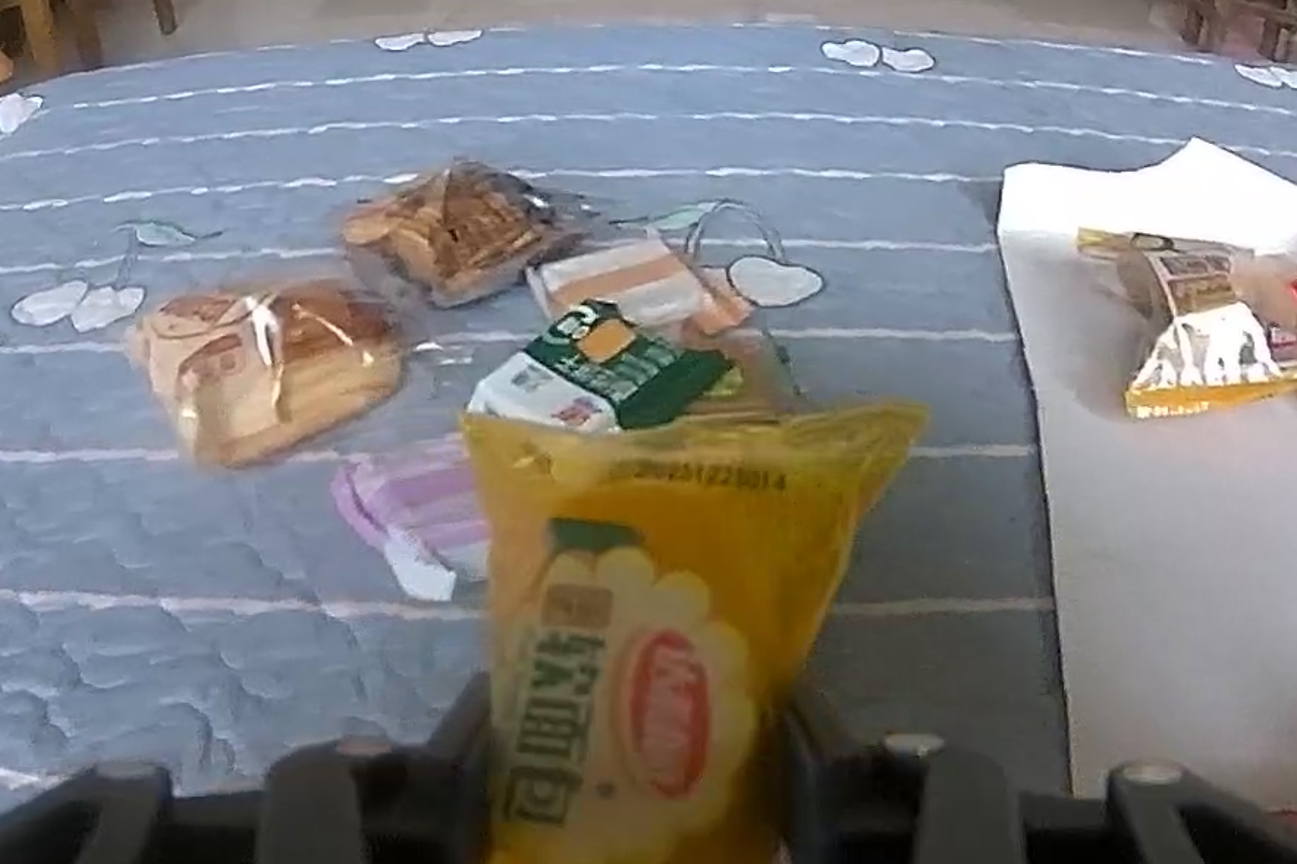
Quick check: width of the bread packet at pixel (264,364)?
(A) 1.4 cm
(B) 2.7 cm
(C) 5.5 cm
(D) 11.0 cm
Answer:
C
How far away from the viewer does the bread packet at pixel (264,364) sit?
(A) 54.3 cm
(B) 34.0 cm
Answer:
B
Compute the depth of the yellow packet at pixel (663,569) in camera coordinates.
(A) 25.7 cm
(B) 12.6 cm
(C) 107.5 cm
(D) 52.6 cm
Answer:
B
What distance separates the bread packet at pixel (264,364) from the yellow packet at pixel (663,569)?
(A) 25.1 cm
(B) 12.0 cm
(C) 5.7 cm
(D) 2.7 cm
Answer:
A
